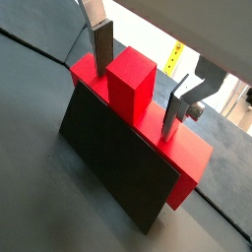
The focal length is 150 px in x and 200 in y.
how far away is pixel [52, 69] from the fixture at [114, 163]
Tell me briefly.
Just about 11.9 inches.
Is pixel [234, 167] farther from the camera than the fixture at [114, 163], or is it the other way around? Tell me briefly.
Pixel [234, 167].
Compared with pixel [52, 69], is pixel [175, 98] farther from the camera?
Nope
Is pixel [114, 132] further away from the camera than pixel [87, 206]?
Yep
